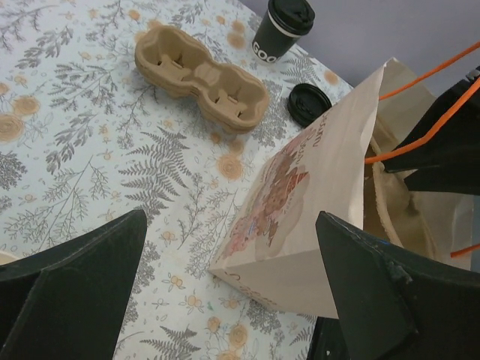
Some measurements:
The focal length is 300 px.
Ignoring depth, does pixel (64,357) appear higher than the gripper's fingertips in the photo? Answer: No
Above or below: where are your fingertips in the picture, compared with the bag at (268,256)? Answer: Above
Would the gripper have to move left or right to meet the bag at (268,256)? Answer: Right
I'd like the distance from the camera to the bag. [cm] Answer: About 26.0 cm
